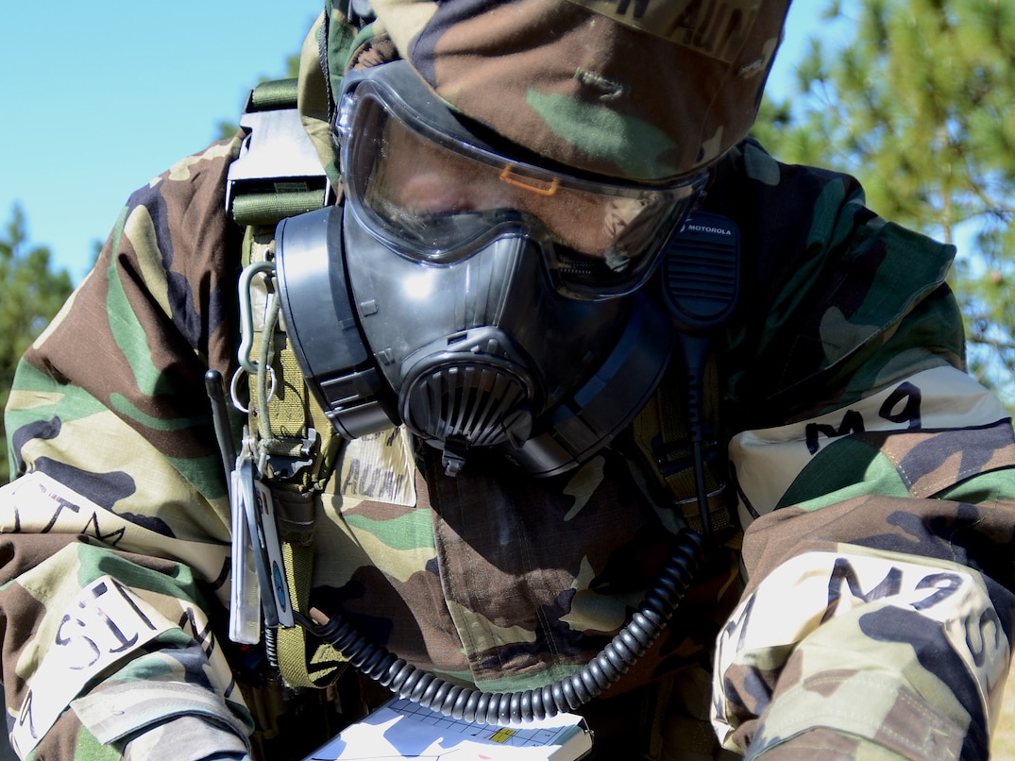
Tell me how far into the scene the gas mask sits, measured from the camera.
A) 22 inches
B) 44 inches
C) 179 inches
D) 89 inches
B
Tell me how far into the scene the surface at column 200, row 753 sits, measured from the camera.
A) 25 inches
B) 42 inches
B
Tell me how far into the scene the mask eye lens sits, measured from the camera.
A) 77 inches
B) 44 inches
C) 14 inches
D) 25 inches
B
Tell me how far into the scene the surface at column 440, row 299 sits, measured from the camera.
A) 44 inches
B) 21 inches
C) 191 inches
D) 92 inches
A
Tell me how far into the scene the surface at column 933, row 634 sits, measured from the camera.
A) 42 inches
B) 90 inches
A
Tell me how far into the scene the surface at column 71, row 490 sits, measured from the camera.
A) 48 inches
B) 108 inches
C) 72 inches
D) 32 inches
A
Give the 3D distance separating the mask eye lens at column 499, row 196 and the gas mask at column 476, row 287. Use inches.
2 inches.
